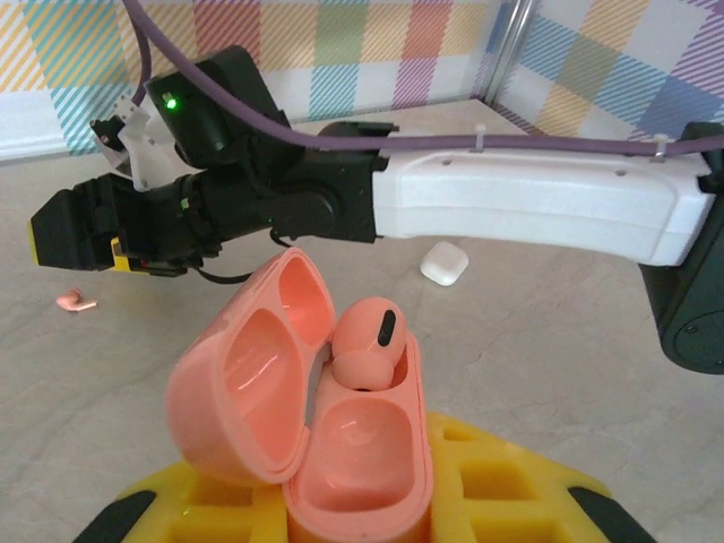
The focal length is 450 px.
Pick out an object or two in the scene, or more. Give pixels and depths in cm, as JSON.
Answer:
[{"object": "small closed white case", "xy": [445, 264], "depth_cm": 49.6}, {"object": "salmon-pink charging case", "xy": [351, 453], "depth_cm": 7.1}]

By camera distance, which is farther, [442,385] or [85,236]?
[442,385]

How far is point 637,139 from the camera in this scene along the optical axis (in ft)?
2.44

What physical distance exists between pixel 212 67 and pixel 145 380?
24.9 cm

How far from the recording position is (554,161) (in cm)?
24.9

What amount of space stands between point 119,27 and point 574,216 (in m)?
0.54

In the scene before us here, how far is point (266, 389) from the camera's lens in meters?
0.07

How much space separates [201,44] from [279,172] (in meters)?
0.39

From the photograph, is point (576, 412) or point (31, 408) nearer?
point (31, 408)

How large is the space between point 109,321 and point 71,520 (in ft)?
0.54

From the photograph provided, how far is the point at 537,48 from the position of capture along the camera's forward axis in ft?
2.75

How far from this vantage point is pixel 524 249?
572 millimetres

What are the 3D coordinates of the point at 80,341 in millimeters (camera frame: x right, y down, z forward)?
(-236, 58, 378)

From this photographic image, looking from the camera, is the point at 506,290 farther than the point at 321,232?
Yes

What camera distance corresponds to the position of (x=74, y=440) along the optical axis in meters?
0.32

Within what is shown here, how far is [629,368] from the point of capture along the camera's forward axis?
45.9 centimetres

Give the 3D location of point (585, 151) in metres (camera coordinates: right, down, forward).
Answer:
(0.132, -0.070, 0.254)

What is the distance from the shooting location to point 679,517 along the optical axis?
1.168ft
